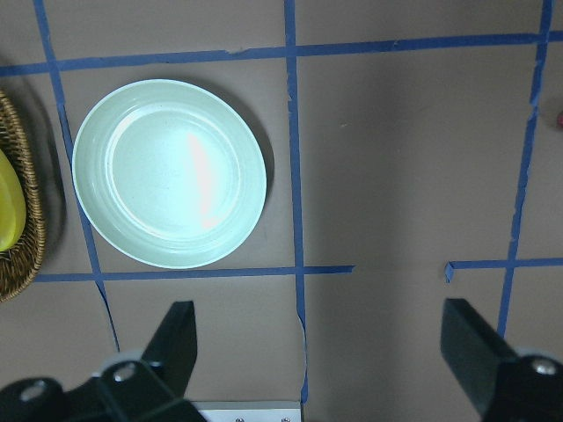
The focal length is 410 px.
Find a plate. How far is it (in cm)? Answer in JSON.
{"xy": [169, 171], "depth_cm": 43.6}
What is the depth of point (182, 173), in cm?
43.6
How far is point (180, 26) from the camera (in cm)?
39.3
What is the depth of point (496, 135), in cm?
41.8
